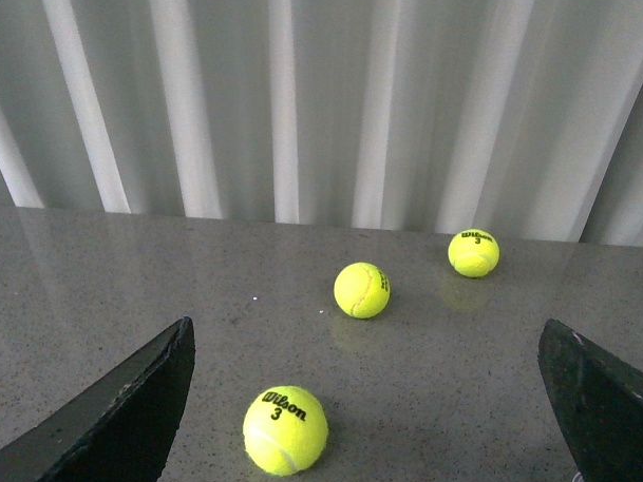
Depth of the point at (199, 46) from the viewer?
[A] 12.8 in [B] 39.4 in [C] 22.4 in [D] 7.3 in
C
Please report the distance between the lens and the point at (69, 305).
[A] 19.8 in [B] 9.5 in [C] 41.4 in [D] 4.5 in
A
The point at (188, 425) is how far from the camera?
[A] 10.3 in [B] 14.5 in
B
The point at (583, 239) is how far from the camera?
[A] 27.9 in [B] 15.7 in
A
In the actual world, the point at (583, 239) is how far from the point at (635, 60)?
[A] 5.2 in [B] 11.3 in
B
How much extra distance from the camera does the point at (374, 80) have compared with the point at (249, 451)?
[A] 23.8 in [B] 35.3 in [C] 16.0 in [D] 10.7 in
D
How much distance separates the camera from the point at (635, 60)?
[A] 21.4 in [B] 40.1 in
A
